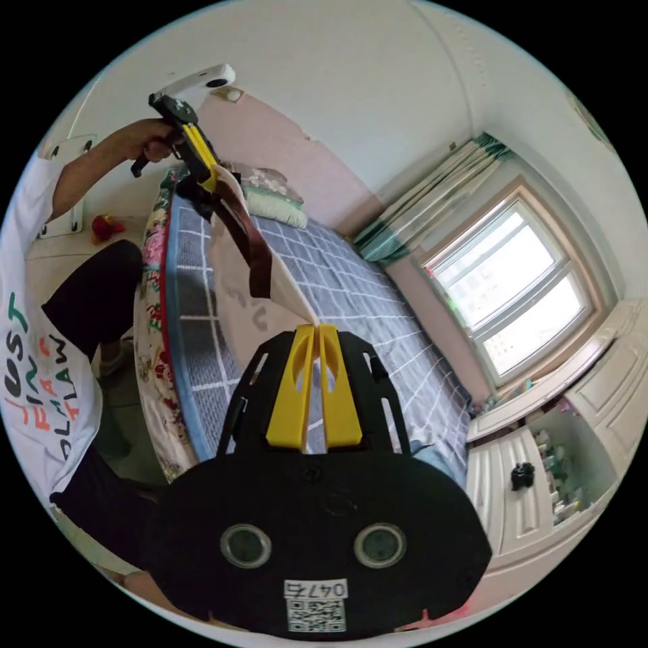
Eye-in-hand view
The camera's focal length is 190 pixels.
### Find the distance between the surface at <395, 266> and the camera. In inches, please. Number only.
70.8

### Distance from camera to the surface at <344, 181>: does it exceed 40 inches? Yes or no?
Yes.

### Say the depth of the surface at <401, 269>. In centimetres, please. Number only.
176.2

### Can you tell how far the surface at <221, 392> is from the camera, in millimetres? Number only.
351

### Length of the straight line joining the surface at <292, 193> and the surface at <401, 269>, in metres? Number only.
1.276

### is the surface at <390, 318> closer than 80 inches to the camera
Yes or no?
Yes.

